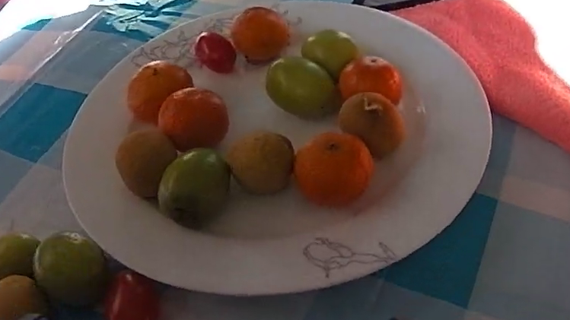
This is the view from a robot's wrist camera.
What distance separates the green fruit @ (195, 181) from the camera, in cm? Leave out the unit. 23
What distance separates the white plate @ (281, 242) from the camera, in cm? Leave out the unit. 22
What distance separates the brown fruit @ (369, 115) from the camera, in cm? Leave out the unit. 23
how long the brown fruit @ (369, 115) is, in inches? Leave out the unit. 1
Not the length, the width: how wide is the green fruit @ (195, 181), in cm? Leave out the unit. 3
